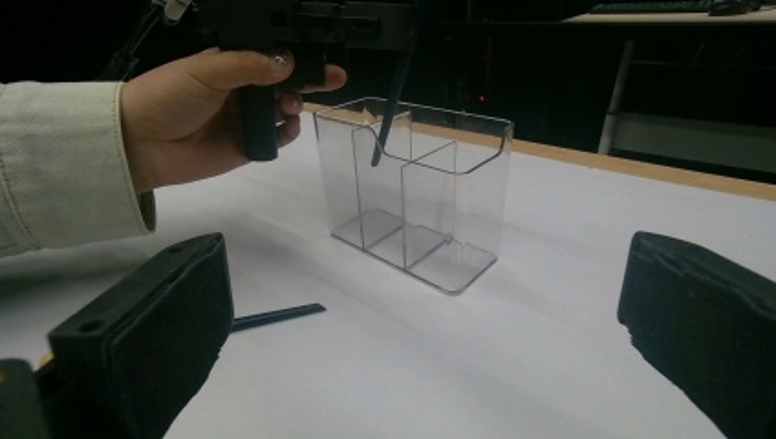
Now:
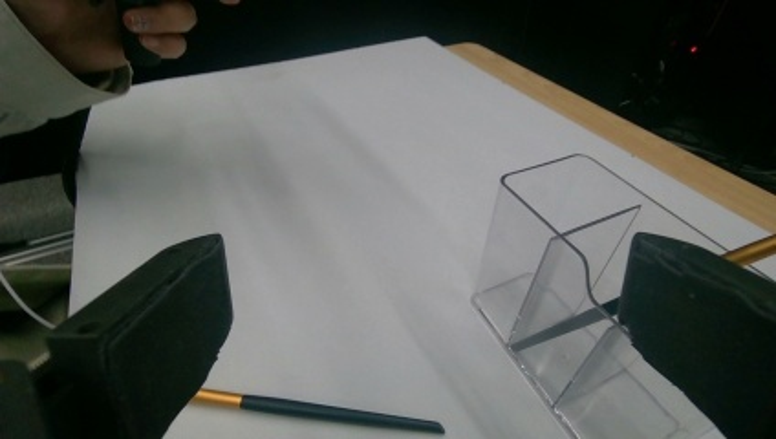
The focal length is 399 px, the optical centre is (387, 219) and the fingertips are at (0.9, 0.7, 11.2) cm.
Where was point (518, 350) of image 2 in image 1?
[370, 245]
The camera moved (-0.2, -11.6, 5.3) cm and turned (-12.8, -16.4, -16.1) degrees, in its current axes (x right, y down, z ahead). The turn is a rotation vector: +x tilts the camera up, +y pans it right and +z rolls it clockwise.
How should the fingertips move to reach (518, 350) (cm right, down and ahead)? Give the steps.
In image 1: (370, 245)
Lens distortion: small
With the camera's turn undone = (370, 245) rotated by (12.8, 16.4, 16.1) degrees = (492, 166)
Shift in y = 166 − 350 = -184 px
Pixels from centre = 166 − 219 = -53 px
Depth = (focal length × move down − pixels from centre × move ahead) ÷ shift = (399 × (-11.6) − (-53) × 5.3) ÷ (-184) = (-4628.4 − (-280.9)) ÷ (-184) = -4347.5 ÷ (-184) = 23.6 cm
Right of the camera = (x − centre x) × depth ÷ focal length = (518 − 387) × 23.6 ÷ 399 = 7.7 cm
Down from the camera = (y − centre y) × depth ÷ focal length = (350 − 219) × 23.6 ÷ 399 = 7.7 cm
From the fingertips = (right, down, depth) − fingertips = (7.7, 7.7, 23.6) − (0.9, 0.7, 11.2) = (6.8, 7.0, 12.4) cm
Would the fingertips close on that exact spot? no
